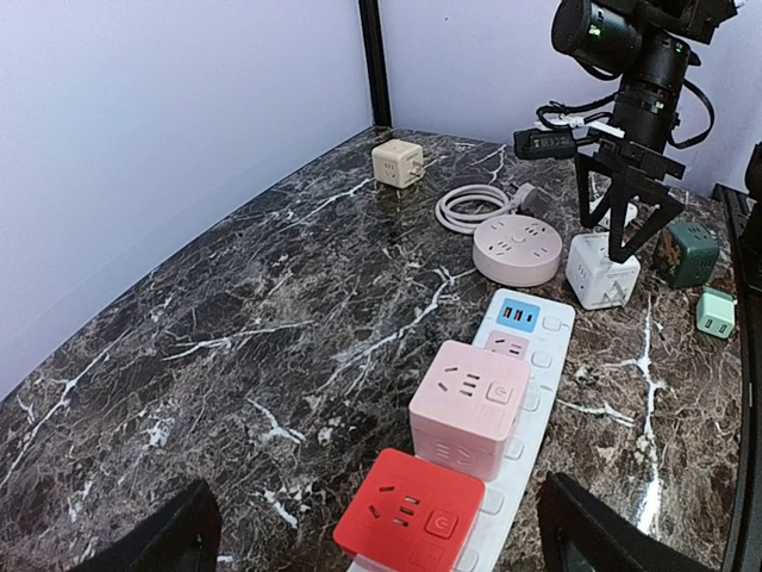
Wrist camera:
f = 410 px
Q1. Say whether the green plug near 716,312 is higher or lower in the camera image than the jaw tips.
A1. higher

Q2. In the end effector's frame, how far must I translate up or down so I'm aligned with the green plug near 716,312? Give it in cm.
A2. 6.1 centimetres down

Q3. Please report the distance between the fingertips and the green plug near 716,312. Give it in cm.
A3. 40.7 centimetres

